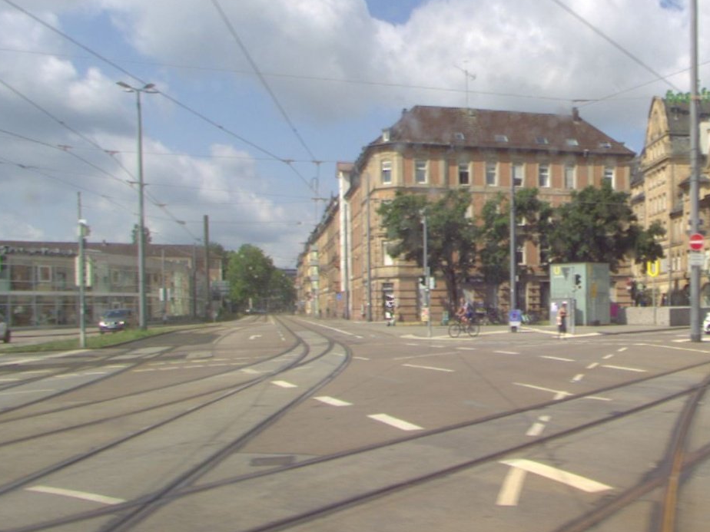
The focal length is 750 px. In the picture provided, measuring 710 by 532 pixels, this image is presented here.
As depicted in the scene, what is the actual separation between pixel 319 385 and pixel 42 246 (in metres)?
67.0

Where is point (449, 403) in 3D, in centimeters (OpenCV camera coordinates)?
(142, 198, 1121)

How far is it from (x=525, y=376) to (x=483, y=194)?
55568 millimetres

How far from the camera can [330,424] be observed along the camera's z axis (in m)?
9.58

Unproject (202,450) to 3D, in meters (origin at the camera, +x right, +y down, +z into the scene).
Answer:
(-1.55, 1.86, 8.25)

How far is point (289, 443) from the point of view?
8439 millimetres

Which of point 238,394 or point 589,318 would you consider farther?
point 589,318

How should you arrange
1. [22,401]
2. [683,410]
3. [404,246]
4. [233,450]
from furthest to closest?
[404,246]
[22,401]
[683,410]
[233,450]

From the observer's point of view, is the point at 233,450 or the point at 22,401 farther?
the point at 22,401

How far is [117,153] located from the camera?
882 inches

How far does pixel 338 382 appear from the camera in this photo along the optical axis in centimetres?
1506

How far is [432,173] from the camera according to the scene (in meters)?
68.6

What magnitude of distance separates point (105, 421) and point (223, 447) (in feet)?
10.3

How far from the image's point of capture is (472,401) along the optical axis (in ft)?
37.3

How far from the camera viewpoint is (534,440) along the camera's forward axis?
799cm

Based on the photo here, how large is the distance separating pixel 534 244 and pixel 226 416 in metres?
61.7

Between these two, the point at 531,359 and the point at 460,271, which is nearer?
the point at 531,359

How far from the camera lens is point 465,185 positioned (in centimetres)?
6911

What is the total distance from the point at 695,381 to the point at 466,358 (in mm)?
7653

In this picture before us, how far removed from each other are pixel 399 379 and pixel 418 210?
43614 mm

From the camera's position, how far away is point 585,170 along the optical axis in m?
70.3

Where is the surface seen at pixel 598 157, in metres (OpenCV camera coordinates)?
(23.45, -10.16, 70.35)

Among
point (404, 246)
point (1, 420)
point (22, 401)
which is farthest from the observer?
point (404, 246)
